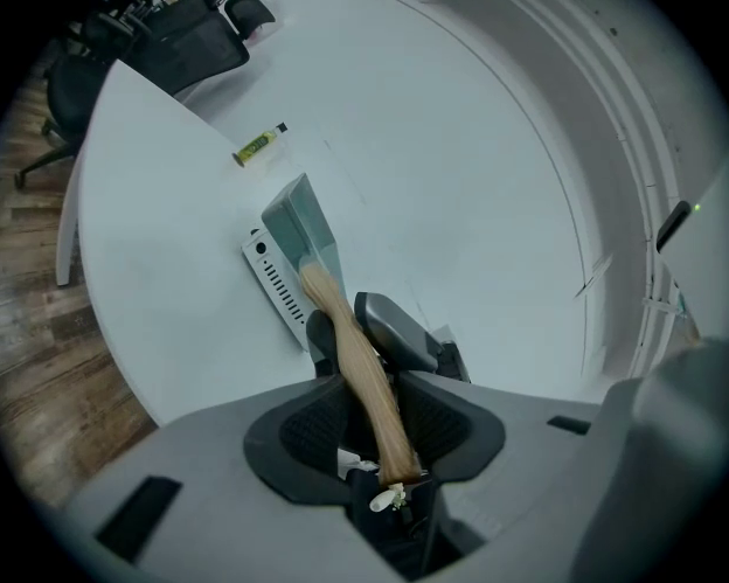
Question: I'd like to know which is nearer the camera: the spot at <270, 285> or the handle at <360, 366>.
Answer: The handle sits closer.

Question: distance the small yellow bottle at <261, 144> and pixel <393, 144>
I need it in cm. Roughly is fine.
Answer: About 52 cm.

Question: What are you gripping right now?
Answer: A wooden handle

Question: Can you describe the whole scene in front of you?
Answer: I'm looking down at a white table with a wooden-handled tool held in my gripper. A white slotted device and a yellow tube-like container with a dark cap are on the table. Dark office chairs stand on a wood-look floor off to one side.

Question: distance from camera to pixel <373, 335>, in cm? Roughly is fine.
Answer: It's about 11 cm away.

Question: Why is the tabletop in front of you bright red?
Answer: It isn't red; it's white.

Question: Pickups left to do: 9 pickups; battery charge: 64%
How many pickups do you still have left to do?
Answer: I have 9 pickups left to do.

